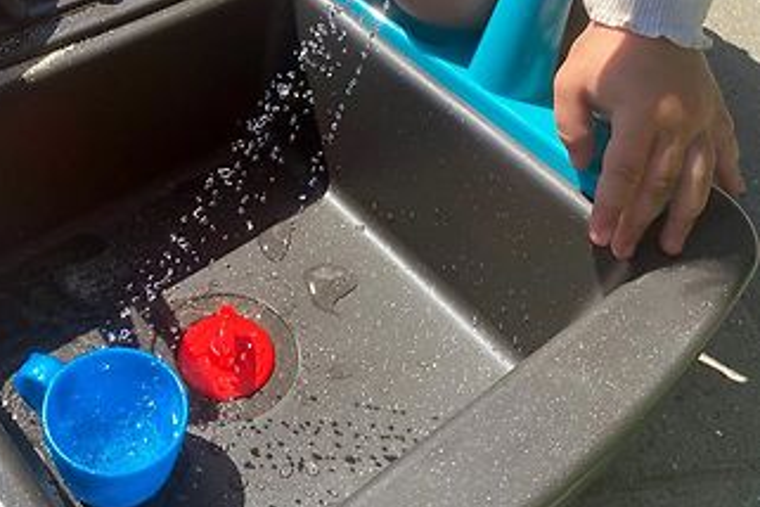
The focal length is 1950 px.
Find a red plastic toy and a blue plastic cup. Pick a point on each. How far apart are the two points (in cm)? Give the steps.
Red plastic toy: pixel (226, 356), depth ≈ 104.0 cm
Blue plastic cup: pixel (107, 422), depth ≈ 97.3 cm
Difference in the image plane ≈ 6.3 cm
Depth difference = 104.0 − 97.3 = 6.7 cm
Straight-line distance = √(difference in the image plane² + depth difference²) = √(6.3² + 6.7²) = 9.2 cm
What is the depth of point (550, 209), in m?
0.983
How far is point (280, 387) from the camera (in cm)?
103.9
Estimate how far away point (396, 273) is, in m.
1.096
